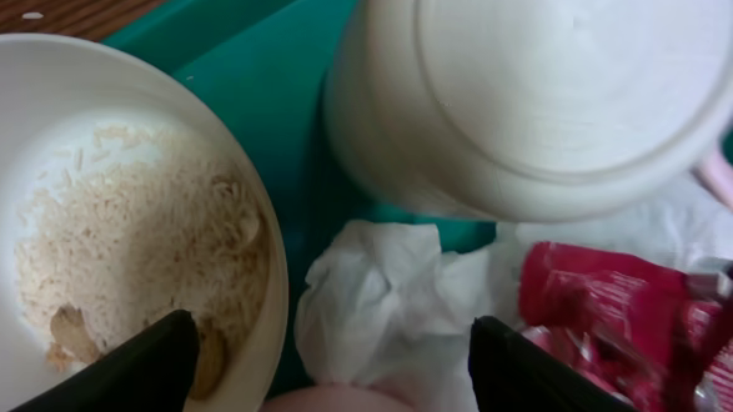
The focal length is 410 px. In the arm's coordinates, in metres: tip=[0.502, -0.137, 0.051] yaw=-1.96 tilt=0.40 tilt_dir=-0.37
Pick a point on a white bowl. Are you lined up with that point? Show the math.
White bowl: pixel (26, 86)
Going straight down, the gripper lands at: (333, 285)
Offset right in the picture: about -0.083 m
Offset up in the picture: about 0.059 m
Picture right, in the arm's axes = (cos(yaw), sin(yaw)) = (cos(-1.96), sin(-1.96)) = (-0.379, -0.925)
Picture up, in the arm's axes = (-sin(yaw), cos(yaw)) = (0.925, -0.379)
Move = offset right * picture right + offset up * picture up = -0.083 * (-0.379, -0.925) + 0.059 * (0.925, -0.379) = (0.086, 0.054) m
Target = tip + move = (0.502, -0.137) + (0.086, 0.054) = (0.588, -0.083) m
Distance to move = sqrt(0.086^2 + 0.054^2) = 0.102 m
Lined up (within 0.02 m)? 0.102 >= 0.02, so no
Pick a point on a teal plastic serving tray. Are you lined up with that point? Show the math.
Teal plastic serving tray: pixel (242, 35)
Going straight down, the gripper lands at: (333, 285)
Offset right in the picture: about -0.032 m
Offset up in the picture: about 0.083 m
Picture right, in the arm's axes = (cos(yaw), sin(yaw)) = (cos(-1.96), sin(-1.96)) = (-0.379, -0.925)
Picture up, in the arm's axes = (-sin(yaw), cos(yaw)) = (0.925, -0.379)
Move = offset right * picture right + offset up * picture up = -0.032 * (-0.379, -0.925) + 0.083 * (0.925, -0.379) = (0.089, -0.002) m
Target = tip + move = (0.502, -0.137) + (0.089, -0.002) = (0.591, -0.139) m
Distance to move = sqrt(0.089^2 + (-0.002)^2) = 0.089 m
Lined up (within 0.02 m)? 0.089 >= 0.02, so no
